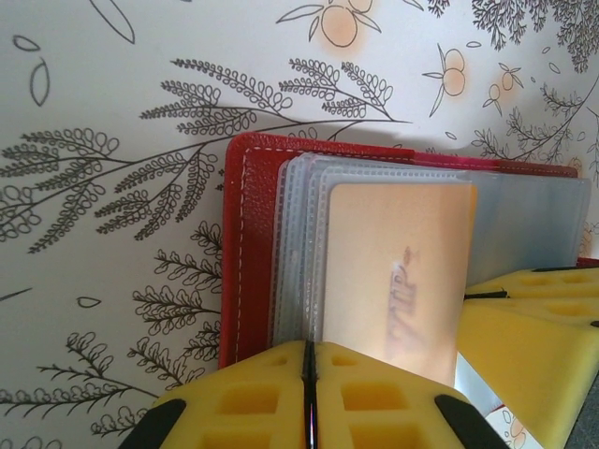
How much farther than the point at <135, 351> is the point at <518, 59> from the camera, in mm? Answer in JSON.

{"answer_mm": 56}

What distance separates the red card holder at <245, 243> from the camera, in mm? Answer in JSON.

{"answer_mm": 84}

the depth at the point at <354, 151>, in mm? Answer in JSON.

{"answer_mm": 98}

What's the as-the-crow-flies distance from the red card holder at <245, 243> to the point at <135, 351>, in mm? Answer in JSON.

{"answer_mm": 35}

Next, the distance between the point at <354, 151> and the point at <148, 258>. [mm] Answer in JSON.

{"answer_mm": 58}

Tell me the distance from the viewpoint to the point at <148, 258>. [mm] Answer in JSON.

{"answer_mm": 81}

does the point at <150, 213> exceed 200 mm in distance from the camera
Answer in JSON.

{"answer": false}

